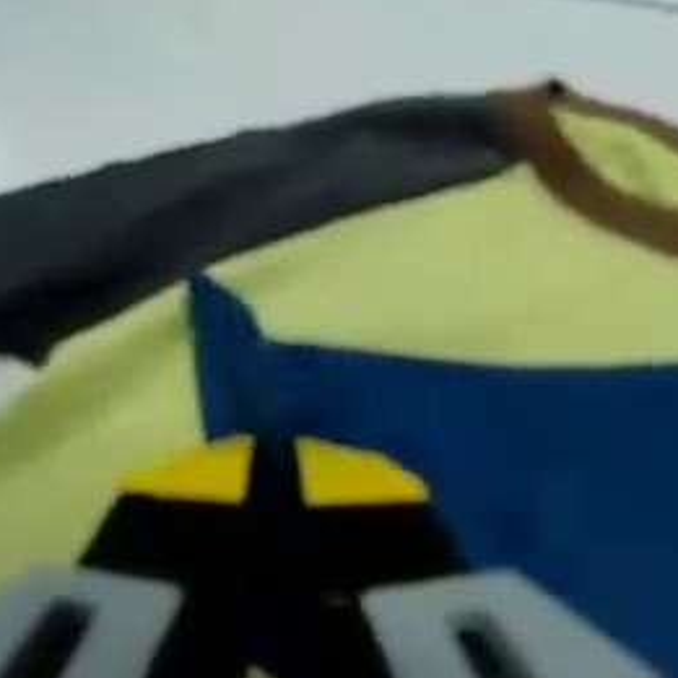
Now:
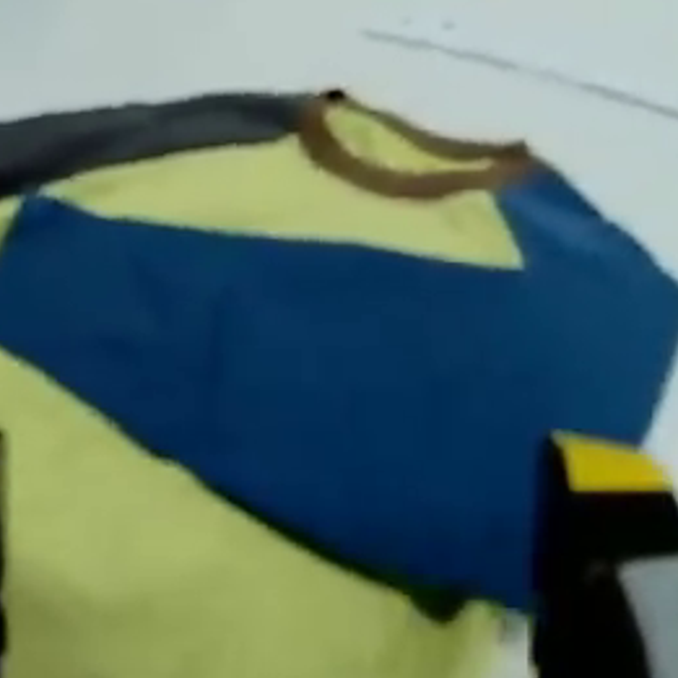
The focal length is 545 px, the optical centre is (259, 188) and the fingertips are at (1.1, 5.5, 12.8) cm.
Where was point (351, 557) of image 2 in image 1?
out of view
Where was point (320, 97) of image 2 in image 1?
[535, 95]
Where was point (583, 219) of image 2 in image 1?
out of view
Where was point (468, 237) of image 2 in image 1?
out of view
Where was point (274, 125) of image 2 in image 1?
[483, 150]
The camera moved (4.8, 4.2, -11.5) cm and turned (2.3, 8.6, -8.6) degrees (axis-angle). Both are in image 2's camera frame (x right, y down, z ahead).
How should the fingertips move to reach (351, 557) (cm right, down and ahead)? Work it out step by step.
Same point in image 1: out of view, so can't triangulate
Depth ≈ 13.7 cm
Right of the camera ≈ 2.8 cm
Down from the camera ≈ 11.2 cm
Offset = (right, down, depth) - fingertips = (2.8, 11.2, 13.7) - (1.1, 5.5, 12.8) = (1.7, 5.7, 0.9) cm
If I closed now, would that point be between the fingertips? no
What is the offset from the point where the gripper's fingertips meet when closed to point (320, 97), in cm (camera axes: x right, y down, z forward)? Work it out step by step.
Same point in image 1: (535, 95)
Lens distortion: too large to triangulate
Depth ≈ 33.3 cm
Right of the camera = (x - centre x) * depth / focal length = (320 - 259) * 33.3 / 545 = 3.7 cm
Down from the camera = (y - centre y) * depth / focal length = (97 - 188) * 33.3 / 545 = -5.6 cm
Offset = (right, down, depth) - fingertips = (3.7, -5.6, 33.3) - (1.1, 5.5, 12.8) = (2.6, -11.1, 20.5) cm
If I closed now, would that point be between the fingertips? no
